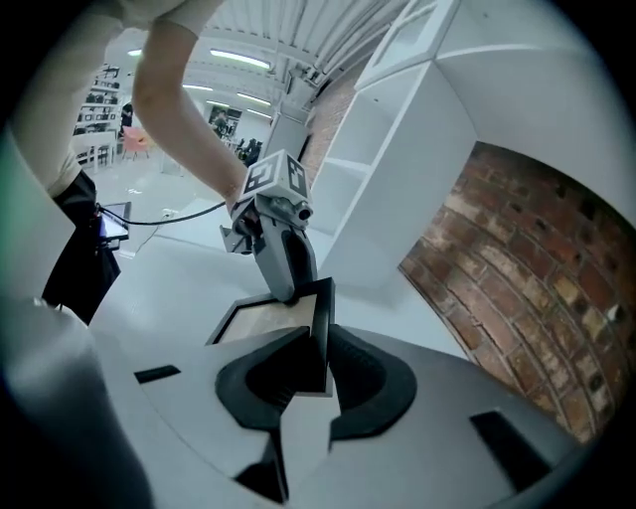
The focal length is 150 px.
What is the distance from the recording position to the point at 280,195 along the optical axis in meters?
0.183

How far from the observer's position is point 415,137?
195 mm

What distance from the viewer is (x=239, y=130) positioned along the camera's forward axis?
3.267 metres

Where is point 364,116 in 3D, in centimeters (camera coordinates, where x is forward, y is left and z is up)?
(36.1, -13.8, 42.3)

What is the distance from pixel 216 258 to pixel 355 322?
0.316 metres

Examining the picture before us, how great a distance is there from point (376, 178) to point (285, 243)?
18.3 cm

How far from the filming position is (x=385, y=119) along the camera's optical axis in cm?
37.1

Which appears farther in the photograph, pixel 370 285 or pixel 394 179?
pixel 370 285

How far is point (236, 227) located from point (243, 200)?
3.6 centimetres

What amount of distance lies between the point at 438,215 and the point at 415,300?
269 millimetres

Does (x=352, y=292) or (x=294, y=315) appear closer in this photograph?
(x=294, y=315)

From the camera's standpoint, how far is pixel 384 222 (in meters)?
0.287

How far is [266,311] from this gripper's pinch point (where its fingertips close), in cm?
7.3

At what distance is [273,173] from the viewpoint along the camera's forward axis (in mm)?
164

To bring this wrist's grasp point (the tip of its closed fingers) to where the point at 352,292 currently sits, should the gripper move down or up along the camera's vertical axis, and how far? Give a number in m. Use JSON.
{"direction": "down", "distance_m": 0.046}

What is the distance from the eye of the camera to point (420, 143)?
0.666 feet

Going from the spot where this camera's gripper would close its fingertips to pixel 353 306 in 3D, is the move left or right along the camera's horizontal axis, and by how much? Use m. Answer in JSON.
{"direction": "right", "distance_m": 0.082}

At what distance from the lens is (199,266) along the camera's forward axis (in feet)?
0.795

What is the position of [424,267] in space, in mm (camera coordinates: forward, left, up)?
(400, -318, -45)

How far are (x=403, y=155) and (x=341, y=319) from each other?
32.1 centimetres

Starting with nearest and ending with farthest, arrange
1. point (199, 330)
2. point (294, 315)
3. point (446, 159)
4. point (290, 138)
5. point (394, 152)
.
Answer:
point (294, 315) < point (199, 330) < point (394, 152) < point (446, 159) < point (290, 138)

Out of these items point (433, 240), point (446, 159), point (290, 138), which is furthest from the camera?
point (290, 138)

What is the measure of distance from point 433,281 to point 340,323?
1.014 ft

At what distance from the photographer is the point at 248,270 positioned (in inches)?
11.48

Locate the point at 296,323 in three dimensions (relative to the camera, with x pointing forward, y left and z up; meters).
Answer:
(0.132, 0.022, -0.066)

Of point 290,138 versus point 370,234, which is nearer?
point 370,234

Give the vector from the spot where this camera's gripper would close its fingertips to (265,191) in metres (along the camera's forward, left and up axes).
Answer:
(0.059, 0.057, 0.126)
